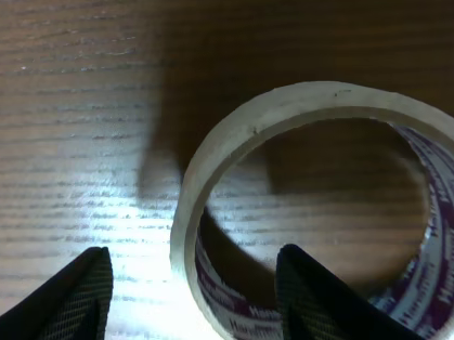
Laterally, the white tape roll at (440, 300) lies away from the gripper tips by seventy-three millimetres right.
